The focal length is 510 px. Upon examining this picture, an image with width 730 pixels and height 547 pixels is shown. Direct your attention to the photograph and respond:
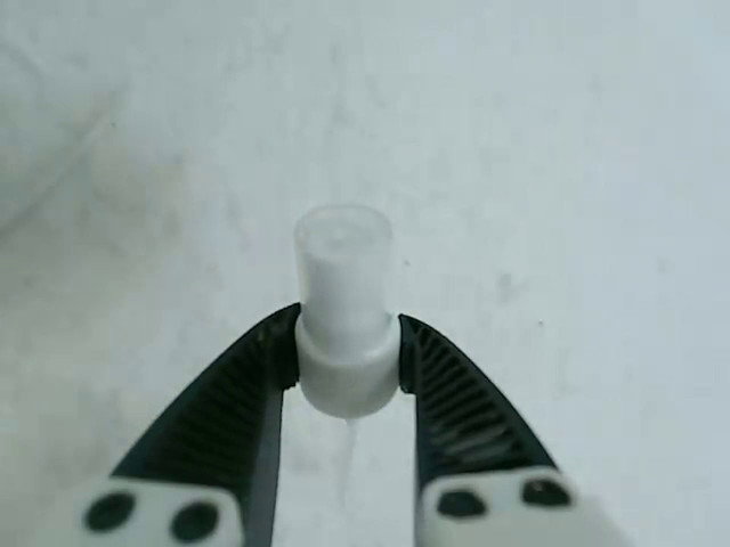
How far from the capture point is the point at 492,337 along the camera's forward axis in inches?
10.13

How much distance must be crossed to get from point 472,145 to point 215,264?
13.9cm

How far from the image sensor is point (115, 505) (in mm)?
75

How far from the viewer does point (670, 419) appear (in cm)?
29.1

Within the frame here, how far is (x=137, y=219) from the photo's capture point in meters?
0.211

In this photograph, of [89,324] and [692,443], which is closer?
[89,324]

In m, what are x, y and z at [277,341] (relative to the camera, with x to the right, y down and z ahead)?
(-0.023, 0.016, 0.121)

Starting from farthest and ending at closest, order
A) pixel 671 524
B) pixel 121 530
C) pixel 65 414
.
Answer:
pixel 671 524
pixel 65 414
pixel 121 530

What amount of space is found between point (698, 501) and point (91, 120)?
0.365 m

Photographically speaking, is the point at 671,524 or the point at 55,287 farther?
the point at 671,524

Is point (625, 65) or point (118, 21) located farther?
point (625, 65)

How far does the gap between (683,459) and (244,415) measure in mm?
289

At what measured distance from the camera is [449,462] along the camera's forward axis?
8.8 cm

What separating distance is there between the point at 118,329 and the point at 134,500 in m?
0.151

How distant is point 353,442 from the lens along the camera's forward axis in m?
0.234

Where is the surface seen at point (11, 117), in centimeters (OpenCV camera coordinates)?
(-13.7, -5.9, 19.4)

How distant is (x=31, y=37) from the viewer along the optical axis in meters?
0.197

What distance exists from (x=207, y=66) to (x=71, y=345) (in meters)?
0.127

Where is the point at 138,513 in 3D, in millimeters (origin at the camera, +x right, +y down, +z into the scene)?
(-33, 34, 73)

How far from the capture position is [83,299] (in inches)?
7.93

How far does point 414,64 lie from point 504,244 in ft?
0.330

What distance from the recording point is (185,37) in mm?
217

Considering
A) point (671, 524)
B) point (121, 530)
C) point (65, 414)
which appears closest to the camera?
point (121, 530)
